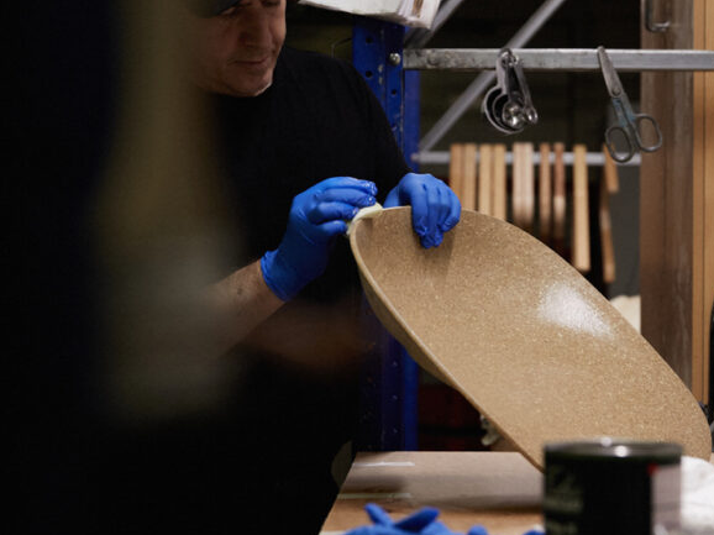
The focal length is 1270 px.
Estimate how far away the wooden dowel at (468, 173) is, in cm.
425.8
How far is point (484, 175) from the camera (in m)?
4.289
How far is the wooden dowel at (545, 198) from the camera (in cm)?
446.5
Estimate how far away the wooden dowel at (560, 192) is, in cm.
446.1
